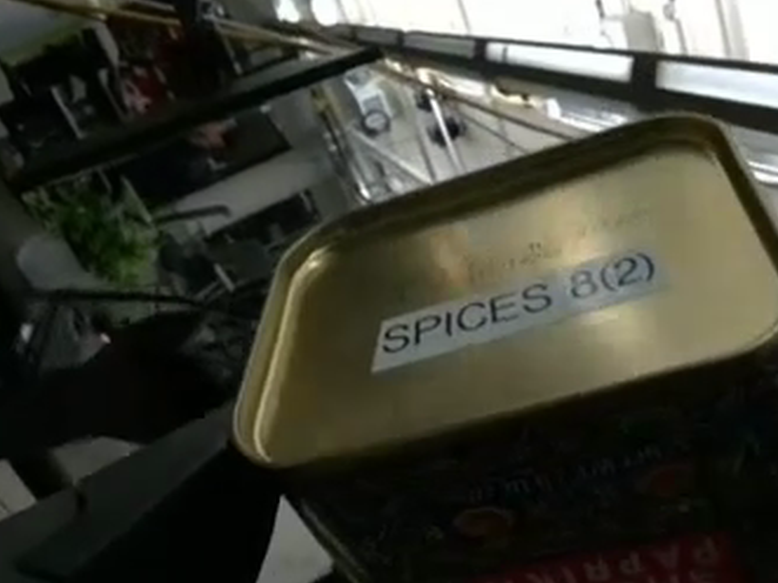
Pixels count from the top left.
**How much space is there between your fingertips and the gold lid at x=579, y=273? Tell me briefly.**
The straight-line distance between the gripper tips and the gold lid at x=579, y=273 is 2.5 centimeters.

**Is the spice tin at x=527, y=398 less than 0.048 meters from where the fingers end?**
yes

